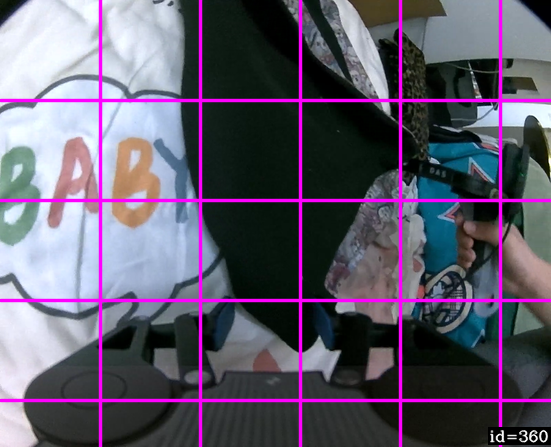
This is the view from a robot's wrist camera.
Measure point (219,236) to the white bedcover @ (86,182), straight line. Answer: 3.5 inches.
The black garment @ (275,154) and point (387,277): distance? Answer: 13.9 inches.
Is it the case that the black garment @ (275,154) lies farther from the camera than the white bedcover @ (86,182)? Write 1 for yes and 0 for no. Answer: 1
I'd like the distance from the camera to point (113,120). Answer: 4.0 inches.
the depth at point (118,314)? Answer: 4.1 inches.
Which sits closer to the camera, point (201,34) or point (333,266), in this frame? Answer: Point (201,34).
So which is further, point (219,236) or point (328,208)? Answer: Point (328,208).
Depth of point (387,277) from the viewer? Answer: 17.2 inches.
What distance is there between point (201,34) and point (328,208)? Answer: 7.4 inches.
